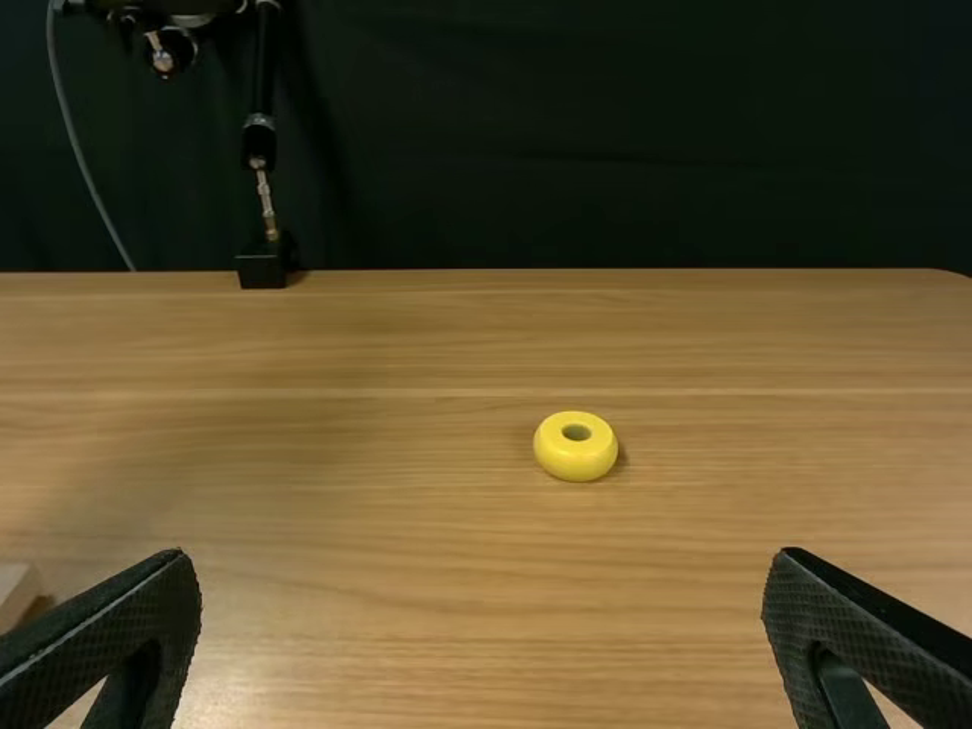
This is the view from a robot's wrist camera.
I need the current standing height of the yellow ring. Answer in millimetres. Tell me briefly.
It stands 22 mm high.

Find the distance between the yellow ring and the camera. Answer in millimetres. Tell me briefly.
It's about 337 mm away.

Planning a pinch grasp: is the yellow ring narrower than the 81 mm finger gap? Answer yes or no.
Yes

